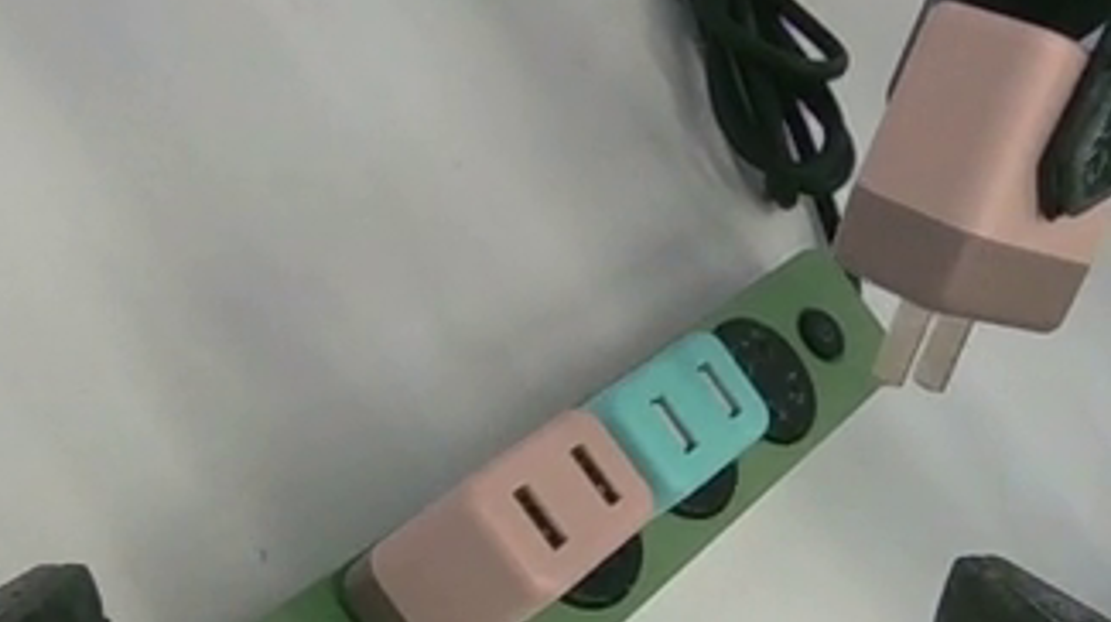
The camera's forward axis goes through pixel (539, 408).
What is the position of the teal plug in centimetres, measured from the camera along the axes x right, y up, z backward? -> (2.8, -0.1, -28.9)
